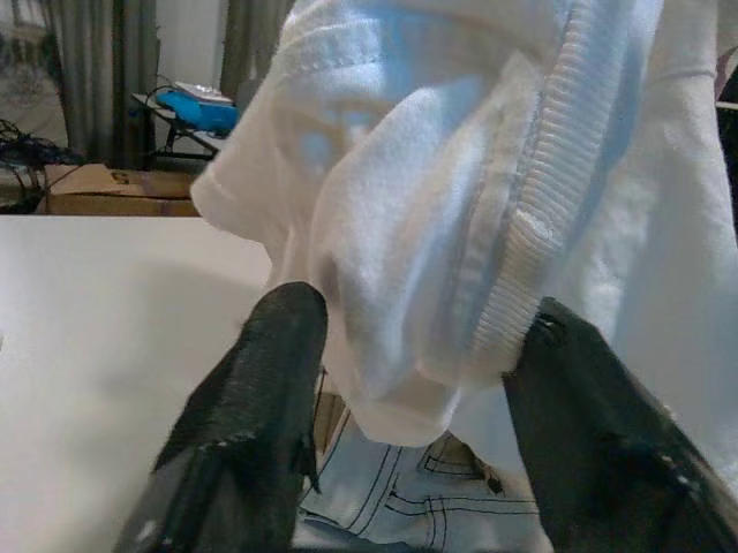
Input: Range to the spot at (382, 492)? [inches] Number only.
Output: 9.2
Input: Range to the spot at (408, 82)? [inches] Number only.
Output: 4.2
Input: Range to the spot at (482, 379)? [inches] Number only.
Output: 3.4
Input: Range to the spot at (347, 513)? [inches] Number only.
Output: 9.0
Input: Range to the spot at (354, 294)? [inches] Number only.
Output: 3.6
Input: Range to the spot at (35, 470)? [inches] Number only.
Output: 8.8
